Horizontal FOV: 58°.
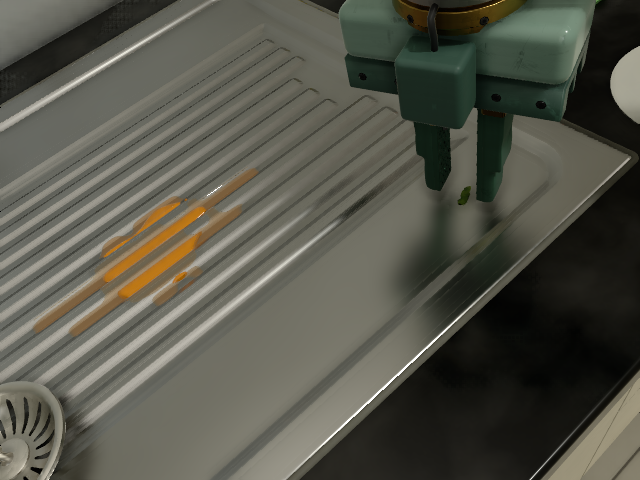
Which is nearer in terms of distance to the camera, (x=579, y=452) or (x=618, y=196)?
(x=618, y=196)

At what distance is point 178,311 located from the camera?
36.9cm

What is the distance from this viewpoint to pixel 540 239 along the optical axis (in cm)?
33.9

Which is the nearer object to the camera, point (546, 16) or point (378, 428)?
point (546, 16)

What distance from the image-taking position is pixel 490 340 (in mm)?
308

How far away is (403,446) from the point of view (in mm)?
283

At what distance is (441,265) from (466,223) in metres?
0.036

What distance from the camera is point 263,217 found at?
406mm

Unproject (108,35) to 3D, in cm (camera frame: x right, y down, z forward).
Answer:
(-22.0, -21.3, 59.5)

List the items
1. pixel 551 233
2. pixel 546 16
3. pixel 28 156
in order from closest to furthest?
pixel 546 16 < pixel 551 233 < pixel 28 156

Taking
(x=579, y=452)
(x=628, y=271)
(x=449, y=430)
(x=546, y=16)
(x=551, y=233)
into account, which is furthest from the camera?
(x=579, y=452)

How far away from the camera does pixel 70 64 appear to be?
57.2cm

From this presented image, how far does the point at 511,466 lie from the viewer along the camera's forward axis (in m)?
0.268

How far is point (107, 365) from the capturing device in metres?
0.354

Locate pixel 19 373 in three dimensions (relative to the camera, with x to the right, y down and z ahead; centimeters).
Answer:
(-19.2, 8.5, 36.6)

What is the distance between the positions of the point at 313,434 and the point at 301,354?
0.049 m

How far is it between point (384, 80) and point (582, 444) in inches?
20.51

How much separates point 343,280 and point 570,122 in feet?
0.631

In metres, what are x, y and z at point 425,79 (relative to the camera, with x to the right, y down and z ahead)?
(0.047, -0.072, 0.256)

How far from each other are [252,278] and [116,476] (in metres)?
0.137

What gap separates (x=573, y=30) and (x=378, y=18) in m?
0.086

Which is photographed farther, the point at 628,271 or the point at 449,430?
the point at 628,271

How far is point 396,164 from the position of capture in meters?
0.408
